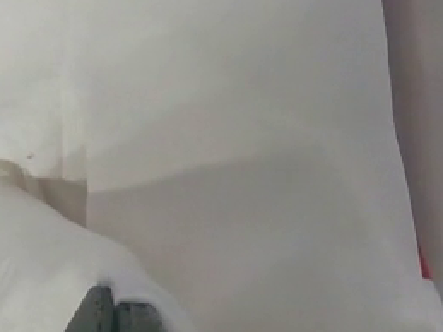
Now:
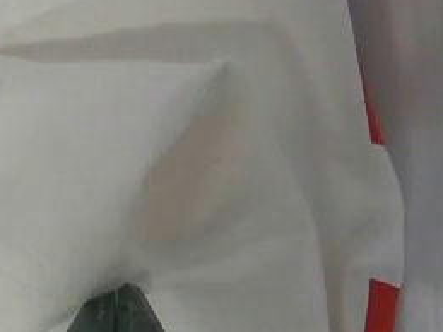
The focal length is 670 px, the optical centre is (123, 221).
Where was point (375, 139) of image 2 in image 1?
[425, 275]
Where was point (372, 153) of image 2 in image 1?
[422, 282]
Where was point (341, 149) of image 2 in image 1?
[396, 278]
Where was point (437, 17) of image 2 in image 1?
out of view
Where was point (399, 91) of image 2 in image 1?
out of view
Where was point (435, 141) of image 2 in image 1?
out of view
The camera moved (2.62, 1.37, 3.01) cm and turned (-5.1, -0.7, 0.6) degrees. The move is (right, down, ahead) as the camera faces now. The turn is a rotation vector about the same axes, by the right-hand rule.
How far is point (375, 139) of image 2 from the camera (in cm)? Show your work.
Match in image 1: (425, 275)
Lens distortion: small
Without the rotation = (425, 275) rotated by (5.1, 0.7, -0.6) degrees = (434, 212)
Disparity in y = 212 - 139 = 73 px
Pixels from centre = 212 - 221 = -9 px
Depth = (focal length · move down - pixels from centre · move ahead) / disparity = (670 · 1.37 - (-9) · 3.01) / 73 = (917.9 - (-27.09)) / 73 = 944.99 / 73 = 12.9 cm
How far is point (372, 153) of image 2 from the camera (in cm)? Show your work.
Match in image 1: (422, 282)
Lens distortion: small
Without the rotation = (422, 282) rotated by (5.1, 0.7, -0.6) degrees = (431, 219)
Disparity in y = 219 - 153 = 66 px
Pixels from centre = 219 - 221 = -2 px
Depth = (focal length · move down - pixels from centre · move ahead) / disparity = (670 · 1.37 - (-2) · 3.01) / 66 = (917.9 - (-6.02)) / 66 = 923.92 / 66 = 14.0 cm
